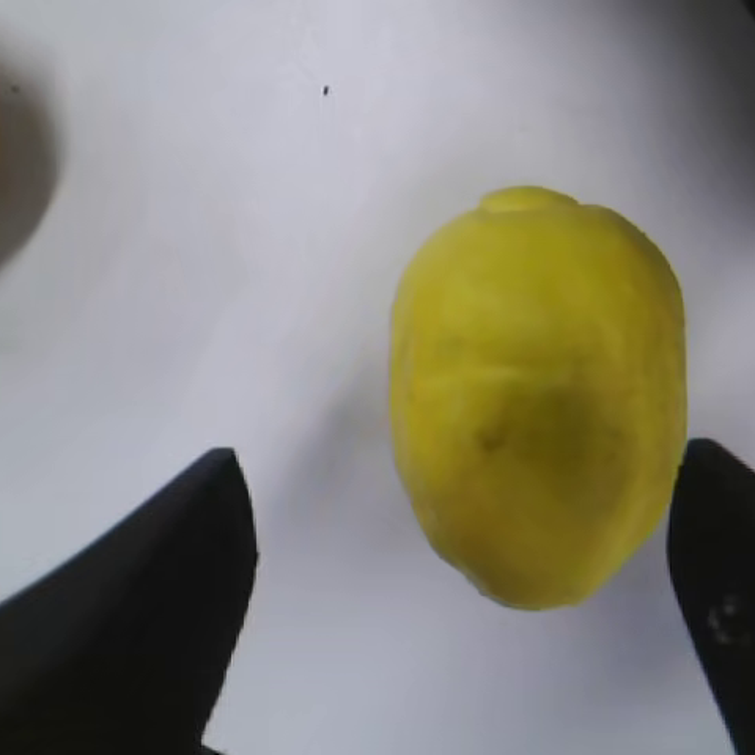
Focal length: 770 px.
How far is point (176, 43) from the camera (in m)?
0.169
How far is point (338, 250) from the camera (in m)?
0.180
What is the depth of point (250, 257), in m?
0.181
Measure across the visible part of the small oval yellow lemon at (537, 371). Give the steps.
Actual size ≈ 8.9 cm
Opposite edges: (537, 186), (537, 609)
Size in the image = 609 - 186 = 423 px
